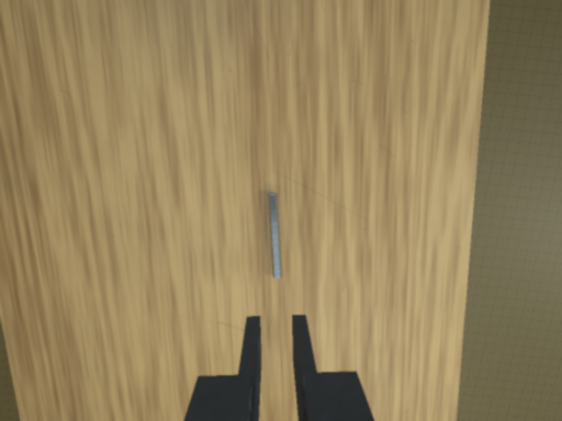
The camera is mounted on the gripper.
Robot, how far up or down in your own frame do you need to shift to line up with the driver bit? -> 0.6 cm up.
please estimate depth for the driver bit -> 29.0 cm.
Measured only along the gripper's pointing direction, how far away from the fingertips is pixel [182, 276]? -> 15.4 cm.
How far left or right should I steer the arm to line up with pixel [177, 360]? -> 9.2 cm to the left.
Pixel [428, 138] is how far from the camera? -> 28.0 cm.
which direction should the robot hand go, and how much, to face pixel [428, 138] straight on -> 12.7 cm to the right and 8.6 cm up.
